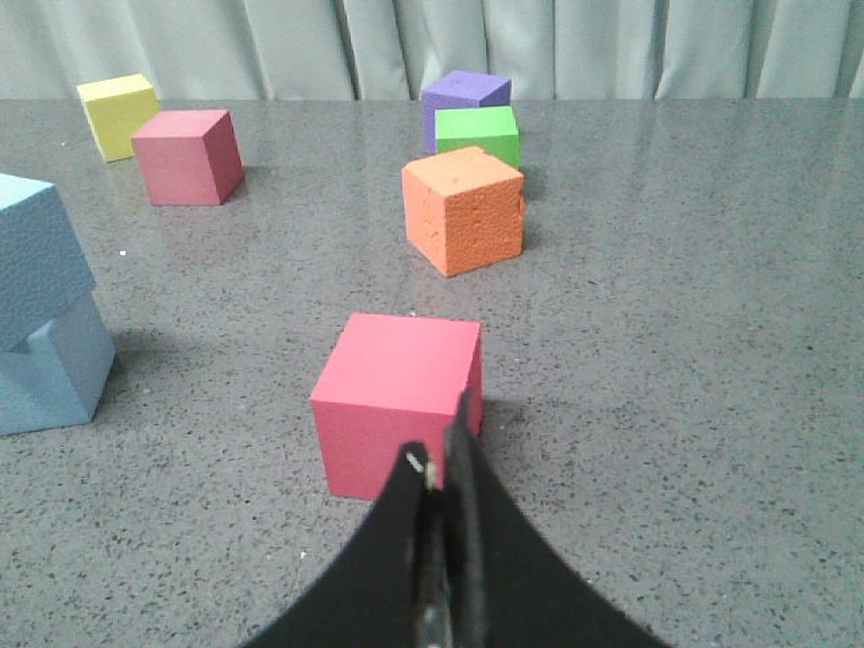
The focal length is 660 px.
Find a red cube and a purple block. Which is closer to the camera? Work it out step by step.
Red cube: pixel (186, 154), depth ≈ 53.0 cm
Purple block: pixel (463, 88), depth ≈ 58.4 cm
Comparison: 53.0 < 58.4
Answer: red cube
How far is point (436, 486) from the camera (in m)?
0.102
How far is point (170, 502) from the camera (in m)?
0.306
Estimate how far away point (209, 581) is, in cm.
27.3
